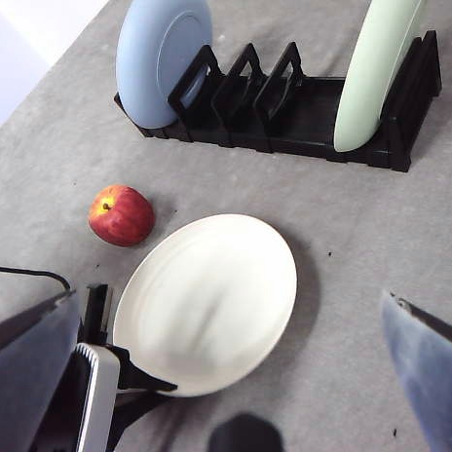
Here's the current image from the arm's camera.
Tapping the apple on its right edge sends it which way, away from the centre or toward the centre of the image?
[a] toward the centre
[b] away from the centre
[b]
With respect to the apple, does a rightward slide of the gripper in the camera image move it toward it or away from it?
[a] toward it
[b] away from it
[b]
